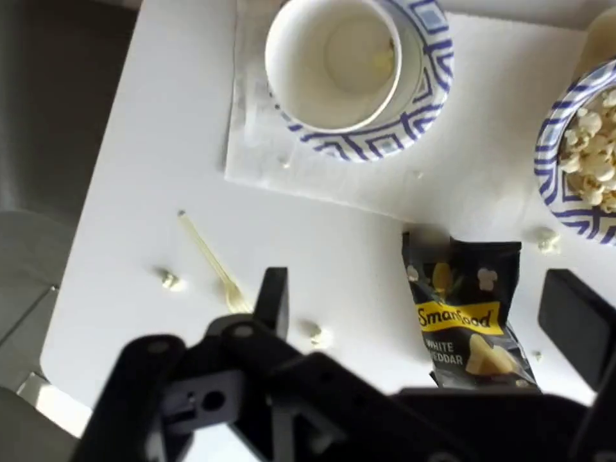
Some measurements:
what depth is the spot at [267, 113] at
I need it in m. 0.439
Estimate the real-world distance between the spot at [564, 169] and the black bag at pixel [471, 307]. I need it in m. 0.131
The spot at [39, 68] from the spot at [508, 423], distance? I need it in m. 0.974
